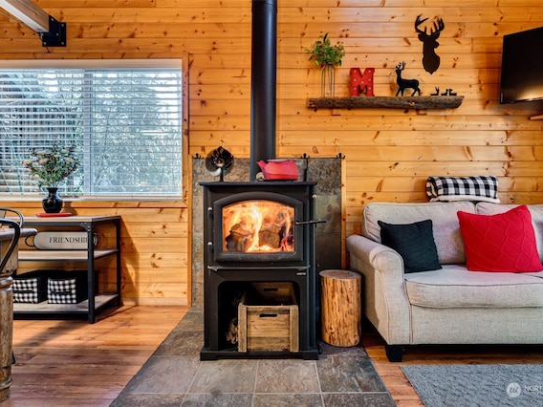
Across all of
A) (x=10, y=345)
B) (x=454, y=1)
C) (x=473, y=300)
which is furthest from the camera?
(x=454, y=1)

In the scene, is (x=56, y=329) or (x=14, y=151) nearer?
(x=56, y=329)

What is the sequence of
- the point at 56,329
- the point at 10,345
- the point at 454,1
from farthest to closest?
the point at 454,1
the point at 56,329
the point at 10,345

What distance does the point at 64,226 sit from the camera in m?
2.87

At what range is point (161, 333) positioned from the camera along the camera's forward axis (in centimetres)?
233

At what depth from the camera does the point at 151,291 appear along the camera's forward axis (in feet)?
9.59

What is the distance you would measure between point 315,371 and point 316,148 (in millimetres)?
1715

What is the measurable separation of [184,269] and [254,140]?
4.34ft

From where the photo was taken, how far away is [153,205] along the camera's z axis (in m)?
2.90

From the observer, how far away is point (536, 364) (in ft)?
6.27

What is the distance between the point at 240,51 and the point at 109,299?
7.64 ft

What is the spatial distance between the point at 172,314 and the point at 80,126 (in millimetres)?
1821

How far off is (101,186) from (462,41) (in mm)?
3330

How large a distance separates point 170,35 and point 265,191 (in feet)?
6.07

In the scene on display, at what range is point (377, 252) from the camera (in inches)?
78.5

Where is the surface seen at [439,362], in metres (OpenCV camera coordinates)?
(0.96, 0.91, 1.95)

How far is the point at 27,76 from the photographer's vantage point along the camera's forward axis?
299 centimetres

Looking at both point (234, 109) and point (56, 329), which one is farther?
point (234, 109)

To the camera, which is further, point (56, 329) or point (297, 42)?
point (297, 42)

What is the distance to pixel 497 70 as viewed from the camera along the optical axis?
2858mm

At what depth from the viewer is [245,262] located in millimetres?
1941

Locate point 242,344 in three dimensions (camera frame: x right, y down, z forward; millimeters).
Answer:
(-168, 809, 1945)

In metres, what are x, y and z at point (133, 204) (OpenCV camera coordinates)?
(-1.18, 0.01, 2.90)
